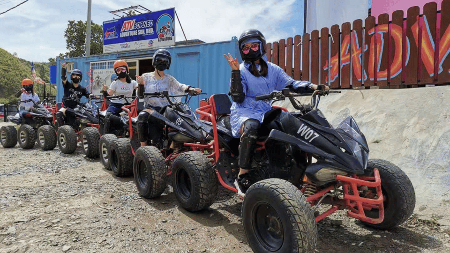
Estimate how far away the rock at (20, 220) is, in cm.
358.0
